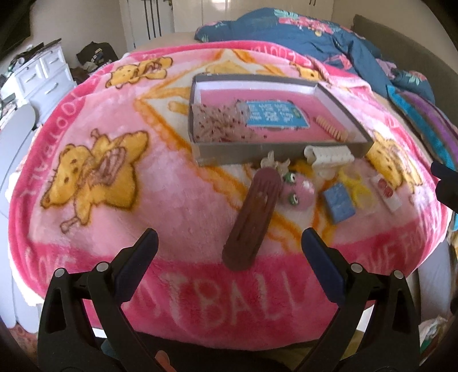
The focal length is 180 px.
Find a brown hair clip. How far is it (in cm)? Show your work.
Position in the image: (252, 217)
Edges: (238, 213), (268, 226)
Apparent size = √((268 - 238)² + (226 - 213)²) = 33 px
Real size ≈ 3.3 cm
Depth = focal length · real size / apparent size = 180 · 3.3 / 33 = 18.0 cm
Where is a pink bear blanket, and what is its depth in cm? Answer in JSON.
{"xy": [114, 200], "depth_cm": 17.5}
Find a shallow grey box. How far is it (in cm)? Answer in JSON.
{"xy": [275, 149], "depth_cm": 20.9}
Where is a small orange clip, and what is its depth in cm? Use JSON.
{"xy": [332, 129], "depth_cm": 27.0}
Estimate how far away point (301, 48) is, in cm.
45.8
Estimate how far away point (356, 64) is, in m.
0.470
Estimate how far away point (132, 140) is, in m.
0.252
